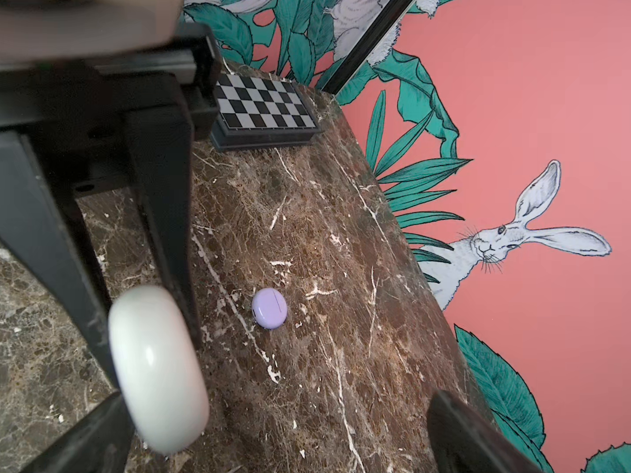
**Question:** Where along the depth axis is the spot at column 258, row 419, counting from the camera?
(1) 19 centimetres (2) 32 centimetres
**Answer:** 2

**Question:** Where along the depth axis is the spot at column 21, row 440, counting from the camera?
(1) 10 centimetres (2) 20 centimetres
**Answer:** 2

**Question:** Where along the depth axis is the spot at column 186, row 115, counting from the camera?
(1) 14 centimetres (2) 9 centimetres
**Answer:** 2

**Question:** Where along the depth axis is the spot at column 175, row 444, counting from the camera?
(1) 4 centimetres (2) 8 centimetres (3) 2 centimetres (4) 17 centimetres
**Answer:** 2

